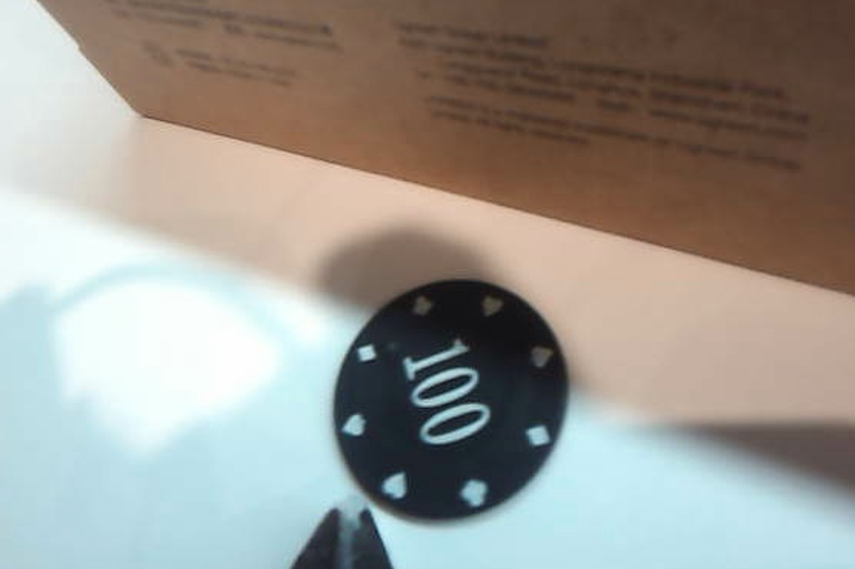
Operator: How wide do my fingers need to spread to hold the black chip at (452, 389)?
Robot: 3.7cm
Operator: How far off is the box at (654, 59) from whoever took this picture?
Robot: 8.2cm
Operator: Guess how far the black chip at (452, 389) is from the lens.
Robot: 11.1cm
